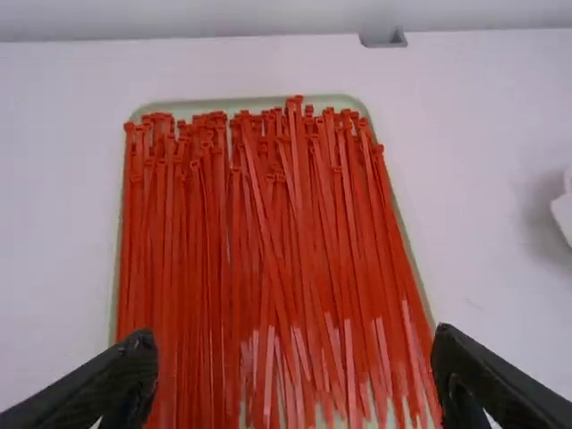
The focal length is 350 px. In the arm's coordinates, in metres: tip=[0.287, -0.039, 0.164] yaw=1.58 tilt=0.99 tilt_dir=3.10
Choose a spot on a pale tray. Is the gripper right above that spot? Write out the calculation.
Pale tray: at (180, 106)
Where the gripper would land: (277, 394)
Gap right in the picture: about -0.113 m
Gap up in the picture: about 0.283 m
Picture right, in the arm's axes = (cos(yaw), sin(yaw)) = (cos(1.58), sin(1.58)) = (-0.009, 1.000)
Picture up, in the arm's axes = (-sin(yaw), cos(yaw)) = (-1.000, -0.009)
Move = gap right * picture right + gap up * picture up = -0.113 * (-0.009, 1.000) + 0.283 * (-1.000, -0.009) = (-0.282, -0.116) m
Goal = tip + move = (0.287, -0.039) + (-0.282, -0.116) = (0.005, -0.155) m
Length of the move = sqrt((-0.282)^2 + (-0.116)^2) = 0.305 m
Lined up (within 0.02 m)? 0.305 >= 0.02, so no
